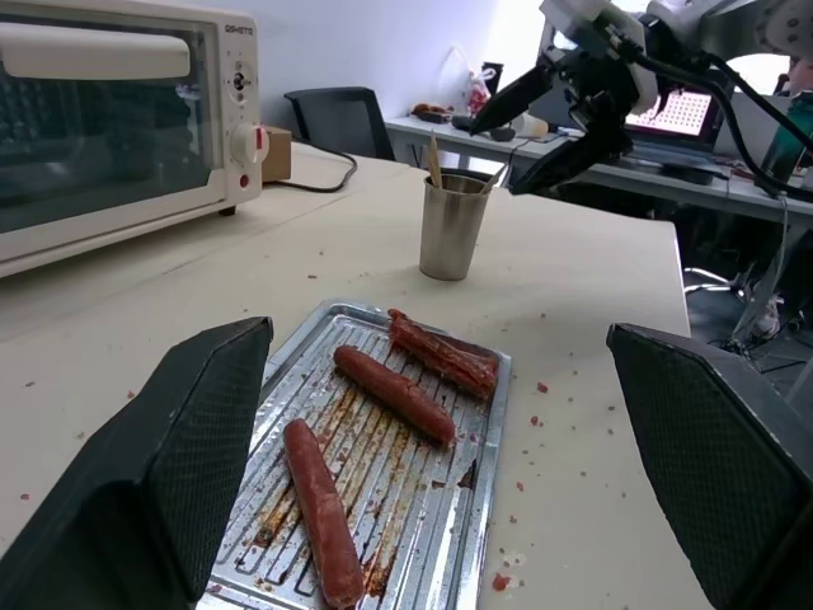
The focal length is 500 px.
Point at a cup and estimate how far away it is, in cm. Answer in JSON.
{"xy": [455, 206], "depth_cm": 41.9}
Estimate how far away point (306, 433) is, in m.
0.244
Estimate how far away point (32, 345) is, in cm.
31.0
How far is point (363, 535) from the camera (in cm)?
21.6
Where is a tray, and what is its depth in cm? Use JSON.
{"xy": [416, 498], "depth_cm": 23.7}
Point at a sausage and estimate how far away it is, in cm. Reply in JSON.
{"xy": [320, 502], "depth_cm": 21.0}
